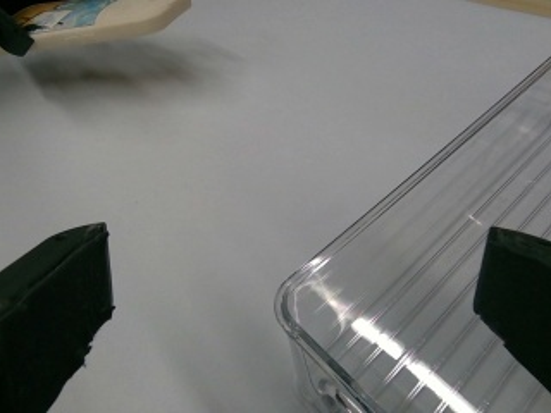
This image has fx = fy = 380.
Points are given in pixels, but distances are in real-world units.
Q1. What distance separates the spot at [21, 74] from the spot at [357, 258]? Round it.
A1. 39 centimetres

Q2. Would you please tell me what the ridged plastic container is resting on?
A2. The container is resting on a plain, pale grey-white surface.

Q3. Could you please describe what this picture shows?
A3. A clear plastic tray with a ridged bottom sits on a pale surface between two dark gripper fingers, with part of a cream-coloured object at the top left.

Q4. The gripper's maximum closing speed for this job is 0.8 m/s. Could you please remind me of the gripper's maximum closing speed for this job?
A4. The gripper's maximum closing speed for this job is 0.8 m/s.

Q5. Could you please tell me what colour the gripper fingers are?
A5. Black, or very dark.

